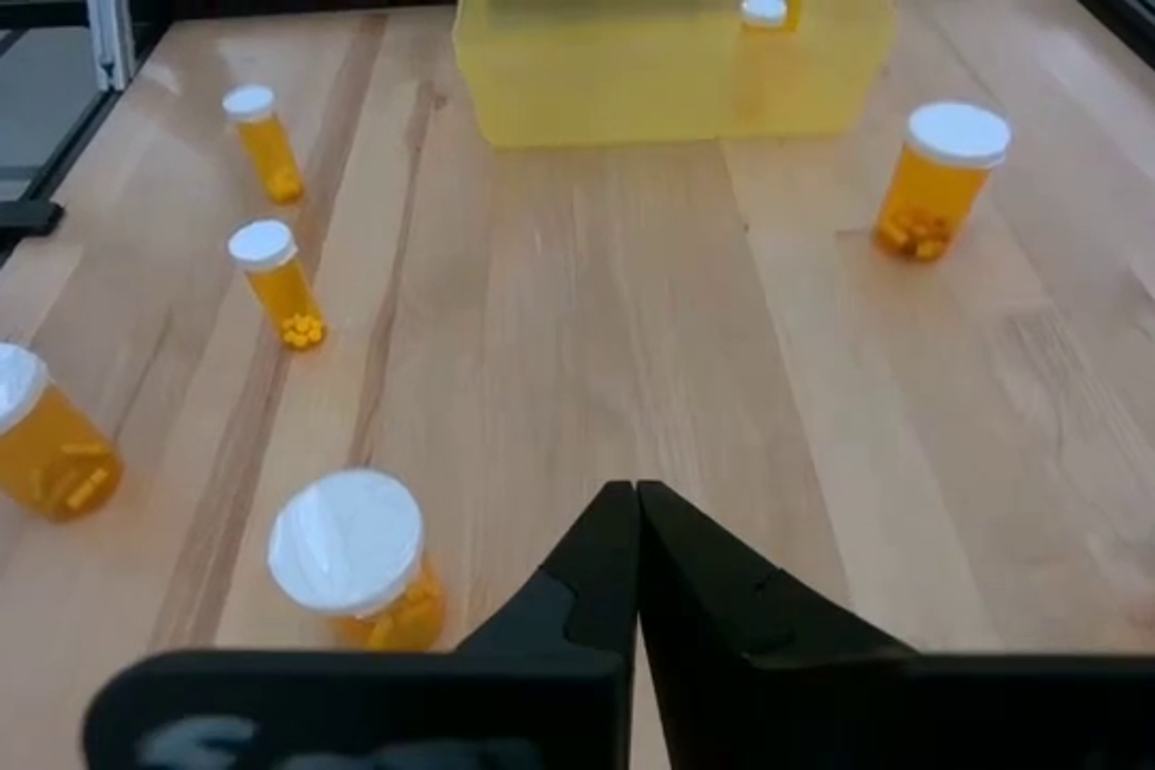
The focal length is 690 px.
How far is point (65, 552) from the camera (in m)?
0.276
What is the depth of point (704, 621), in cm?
6.6
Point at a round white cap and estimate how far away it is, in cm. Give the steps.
Location: (957, 131)
Edges: (910, 135), (1010, 135)
Size in pixels = 1010 − 910 = 100 px
Actual size ≈ 4.4 cm
Depth = focal length × actual size / size in pixels = 690 × 4.4 / 100 = 30.4 cm
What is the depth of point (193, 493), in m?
0.291
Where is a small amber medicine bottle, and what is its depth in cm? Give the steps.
Location: (249, 103)
Edges: (243, 86), (283, 203)
Size in pixels = √((283 − 243)² + (203 − 86)²) = 124 px
Actual size ≈ 6.6 cm
Depth = focal length × actual size / size in pixels = 690 × 6.6 / 124 = 36.7 cm
